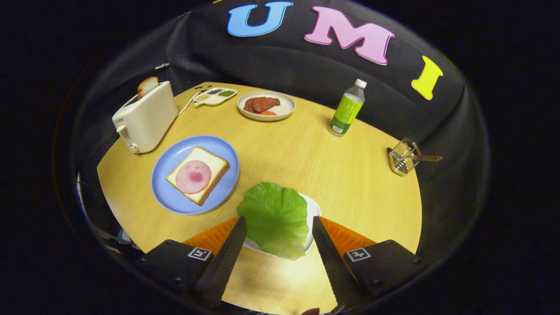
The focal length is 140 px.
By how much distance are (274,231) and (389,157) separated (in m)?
0.436

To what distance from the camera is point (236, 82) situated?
0.641 metres

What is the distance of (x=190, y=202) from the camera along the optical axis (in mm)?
230

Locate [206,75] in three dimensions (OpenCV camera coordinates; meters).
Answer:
(-0.482, -0.631, 0.630)

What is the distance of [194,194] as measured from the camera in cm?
22.5

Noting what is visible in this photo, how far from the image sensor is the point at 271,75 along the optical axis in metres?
0.559

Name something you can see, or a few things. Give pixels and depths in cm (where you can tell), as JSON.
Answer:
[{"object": "small wire basket", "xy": [404, 157]}, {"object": "green bottle", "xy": [347, 109], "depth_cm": 34.5}, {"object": "green lettuce leaf", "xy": [276, 218], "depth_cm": 22.4}, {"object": "white toaster", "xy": [144, 118]}, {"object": "small white tray", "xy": [314, 210], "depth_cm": 26.0}, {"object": "white plate", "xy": [286, 107], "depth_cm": 47.7}]

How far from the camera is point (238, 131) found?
1.257ft

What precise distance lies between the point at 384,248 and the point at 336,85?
0.655 m

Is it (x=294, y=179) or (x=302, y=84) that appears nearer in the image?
(x=294, y=179)

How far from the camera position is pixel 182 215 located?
0.216m

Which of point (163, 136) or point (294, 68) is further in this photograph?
point (294, 68)

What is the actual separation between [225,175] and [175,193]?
125 mm

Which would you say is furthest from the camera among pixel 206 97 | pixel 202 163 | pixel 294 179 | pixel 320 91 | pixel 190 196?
pixel 320 91

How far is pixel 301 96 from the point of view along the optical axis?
0.611 m

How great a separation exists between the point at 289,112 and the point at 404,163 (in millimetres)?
409

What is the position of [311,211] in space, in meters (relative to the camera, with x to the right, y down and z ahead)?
(0.054, 0.105, 0.258)

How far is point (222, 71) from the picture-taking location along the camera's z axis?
58.8 cm
